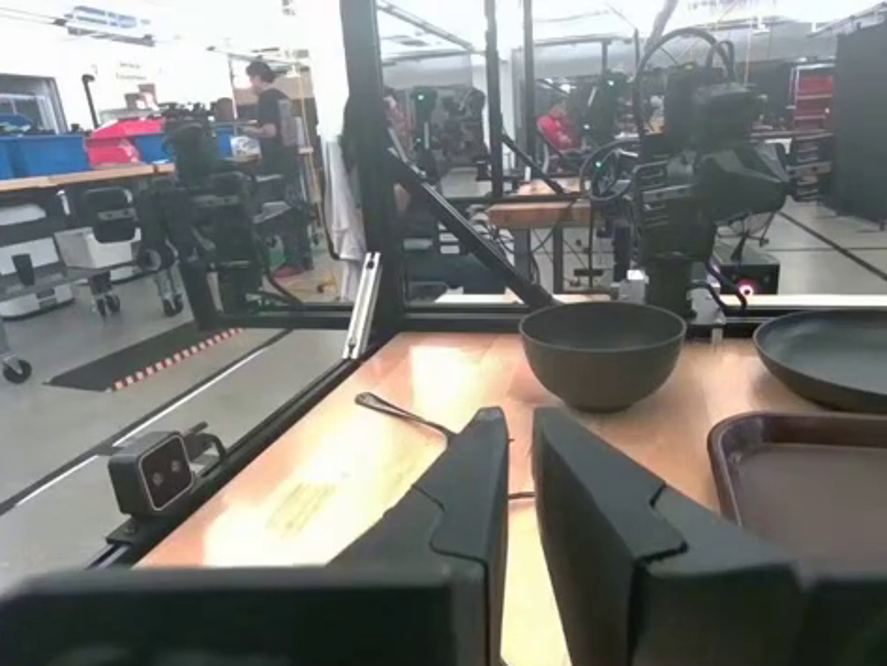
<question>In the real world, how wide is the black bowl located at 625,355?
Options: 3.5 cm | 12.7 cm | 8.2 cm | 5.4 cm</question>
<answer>12.7 cm</answer>
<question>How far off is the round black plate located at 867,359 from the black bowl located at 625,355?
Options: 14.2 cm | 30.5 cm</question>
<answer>30.5 cm</answer>
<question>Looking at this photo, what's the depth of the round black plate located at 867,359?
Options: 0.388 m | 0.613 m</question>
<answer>0.613 m</answer>
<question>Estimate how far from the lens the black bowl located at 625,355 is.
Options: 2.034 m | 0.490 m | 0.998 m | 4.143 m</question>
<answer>0.490 m</answer>
